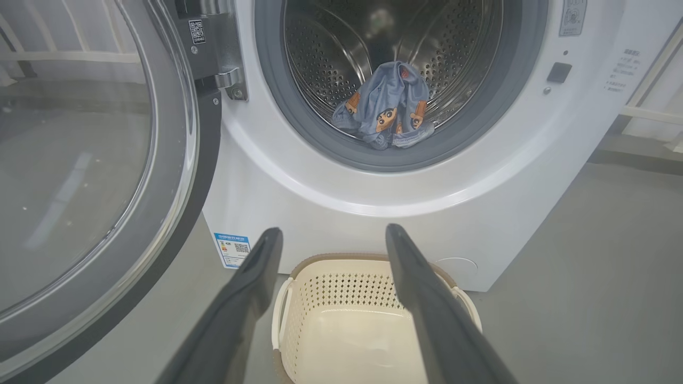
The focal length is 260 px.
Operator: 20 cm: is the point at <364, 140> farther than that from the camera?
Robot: Yes.
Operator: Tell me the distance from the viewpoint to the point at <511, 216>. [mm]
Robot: It's about 399 mm away.
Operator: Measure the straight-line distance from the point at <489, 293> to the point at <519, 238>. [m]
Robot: I get 0.168 m.
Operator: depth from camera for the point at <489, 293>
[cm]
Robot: Roughly 52.6 cm.
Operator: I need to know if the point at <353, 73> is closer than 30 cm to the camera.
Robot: No.
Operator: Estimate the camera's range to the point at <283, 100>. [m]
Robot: The camera is 0.317 m from the point at <283, 100>.
